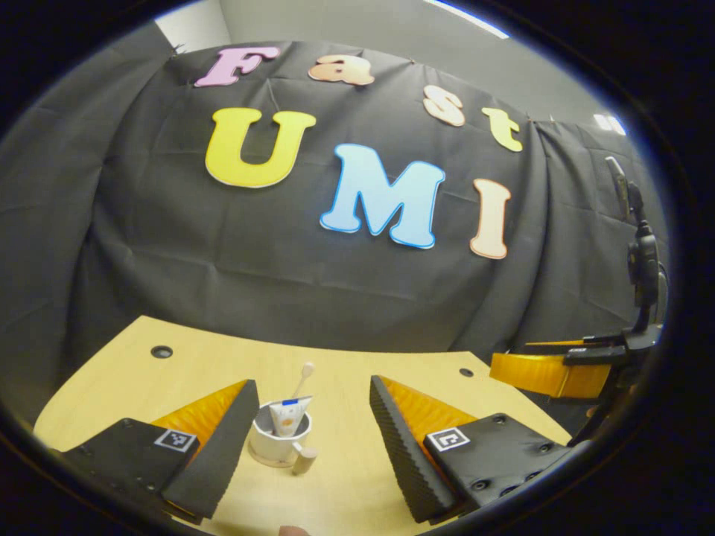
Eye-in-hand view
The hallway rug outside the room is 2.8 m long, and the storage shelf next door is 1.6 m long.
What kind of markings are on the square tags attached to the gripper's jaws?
The tags have black and white blocky patterns, like printed coded markers.
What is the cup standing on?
A light wooden table.
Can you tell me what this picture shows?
A fisheye view past two black and orange gripper jaws shows a white cup holding a tube and a thin stick-like item on a light wooden table, with colourful letters on a black curtain behind.
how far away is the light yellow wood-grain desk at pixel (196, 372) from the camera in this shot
38.2 centimeters.
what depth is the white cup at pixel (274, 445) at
22.6 centimeters.
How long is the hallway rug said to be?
The hallway rug is said to be 2.8 m long.
